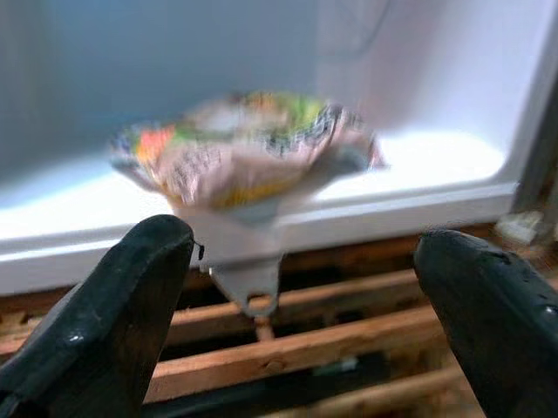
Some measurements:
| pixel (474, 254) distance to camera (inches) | 3.0 |
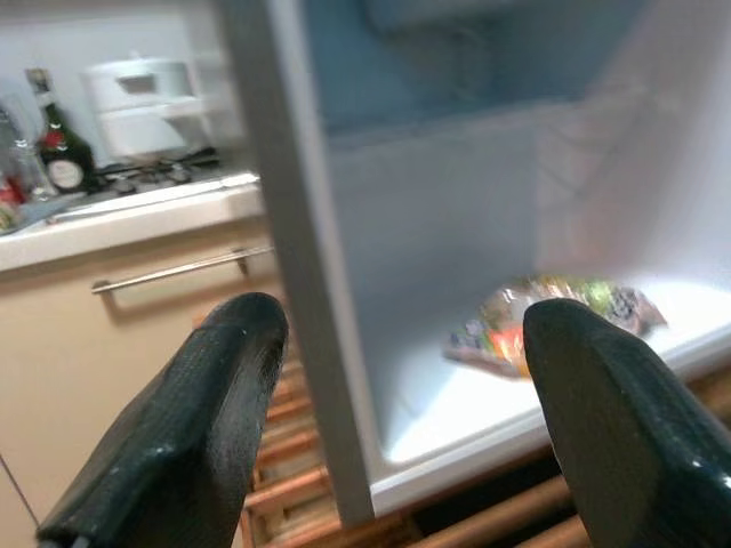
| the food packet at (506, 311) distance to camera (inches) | 15.8 |
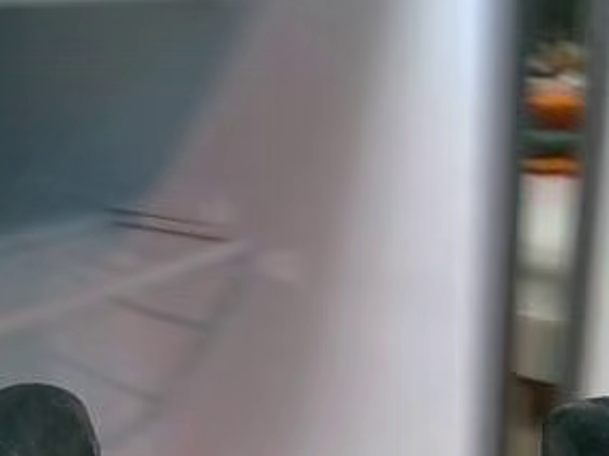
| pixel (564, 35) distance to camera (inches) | 11.5 |
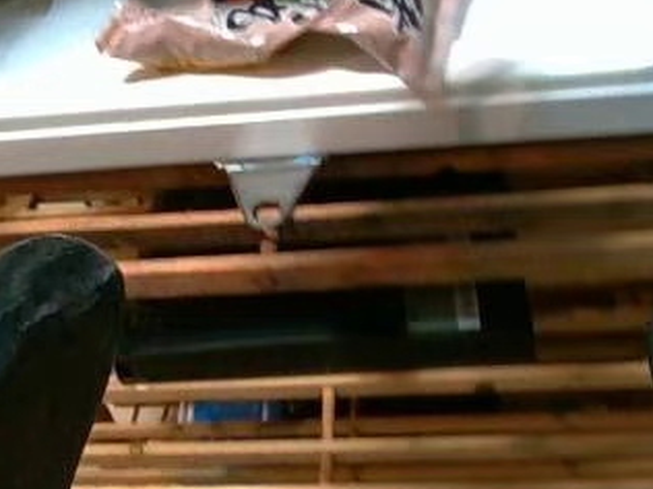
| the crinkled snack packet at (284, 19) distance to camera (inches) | 13.7 |
